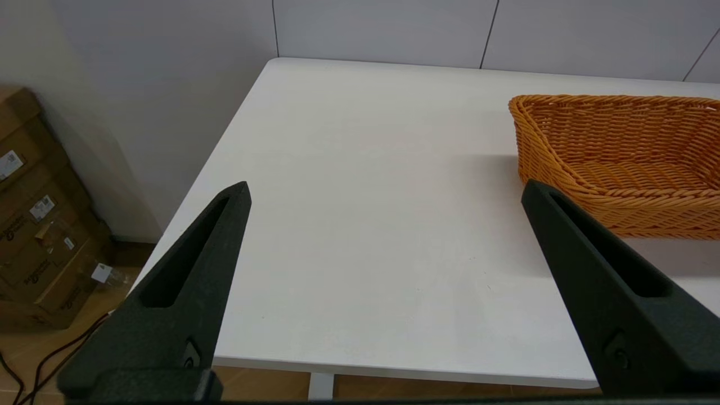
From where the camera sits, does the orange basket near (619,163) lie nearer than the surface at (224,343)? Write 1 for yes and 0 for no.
0
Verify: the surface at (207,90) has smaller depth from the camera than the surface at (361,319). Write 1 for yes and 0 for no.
0
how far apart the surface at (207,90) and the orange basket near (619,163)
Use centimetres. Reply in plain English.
Straight line: 74.3cm.
